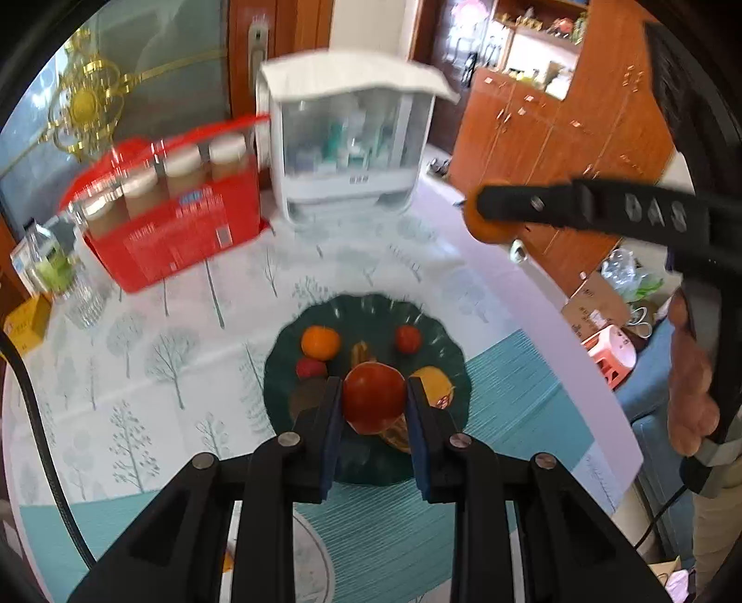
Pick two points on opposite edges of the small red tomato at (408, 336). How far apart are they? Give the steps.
Real size ~ 3.7 cm
Opposite edges: (408, 324), (408, 354)
Apparent size = 354 - 324 = 30 px
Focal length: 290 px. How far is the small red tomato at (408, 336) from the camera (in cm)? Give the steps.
Distance from the camera = focal length * real size / apparent size = 290 * 3.7 / 30 = 35.8 cm
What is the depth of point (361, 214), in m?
0.52
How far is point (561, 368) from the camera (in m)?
0.38
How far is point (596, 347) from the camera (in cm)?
108.9
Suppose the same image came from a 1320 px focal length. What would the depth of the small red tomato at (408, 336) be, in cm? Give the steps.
Distance from the camera = focal length * real size / apparent size = 1320 * 3.7 / 30 = 162.8 cm
